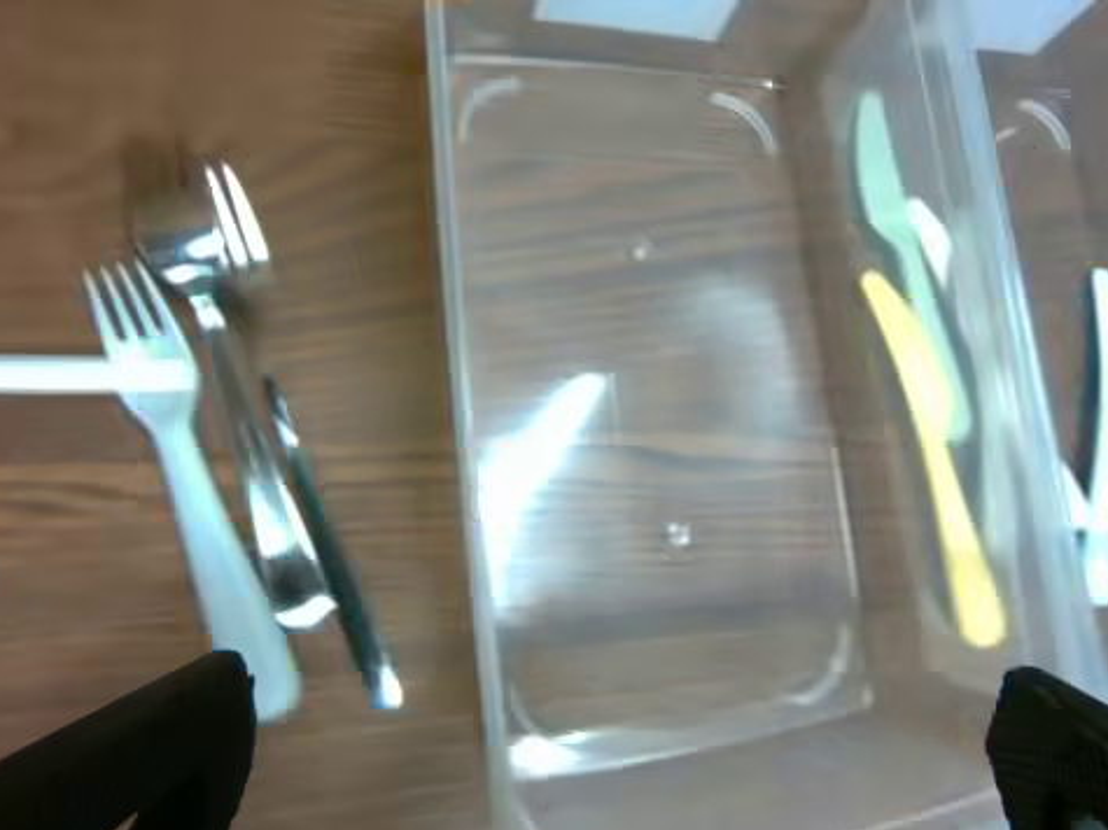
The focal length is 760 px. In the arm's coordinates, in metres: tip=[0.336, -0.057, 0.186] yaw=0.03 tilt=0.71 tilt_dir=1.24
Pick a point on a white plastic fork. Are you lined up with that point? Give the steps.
White plastic fork: pixel (143, 339)
Spot straight below the gripper: (466, 612)
Offset right in the image ~ -0.115 m
Offset up in the image ~ 0.091 m
Image right, in the arm's axes = (cos(yaw), sin(yaw)) = (cos(0.03), sin(0.03)) = (1.000, 0.030)
Image up, in the arm's axes = (-sin(yaw), cos(yaw)) = (-0.030, 1.000)
Move = offset right * image right + offset up * image up = -0.115 * (1.000, 0.030) + 0.091 * (-0.030, 1.000) = (-0.118, 0.088) m
New position = tip + move = (0.336, -0.057) + (-0.118, 0.088) = (0.218, 0.031) m
Length of the move = sqrt((-0.118)**2 + 0.088**2) = 0.147 m
Lined up (within 0.02 m)? 0.147 >= 0.02, so no
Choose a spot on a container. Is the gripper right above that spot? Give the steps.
Container: pixel (791, 199)
Spot straight below the gripper: (466, 612)
Offset right in the image ~ 0.142 m
Offset up in the image ~ 0.188 m
Image right, in the arm's axes = (cos(yaw), sin(yaw)) = (cos(0.03), sin(0.03)) = (1.000, 0.030)
Image up, in the arm's axes = (-sin(yaw), cos(yaw)) = (-0.030, 1.000)
Move = offset right * image right + offset up * image up = 0.142 * (1.000, 0.030) + 0.188 * (-0.030, 1.000) = (0.136, 0.192) m
New position = tip + move = (0.336, -0.057) + (0.136, 0.192) = (0.472, 0.135) m
Length of the move = sqrt(0.136**2 + 0.192**2) = 0.235 m
Lined up (within 0.02 m)? 0.235 >= 0.02, so no
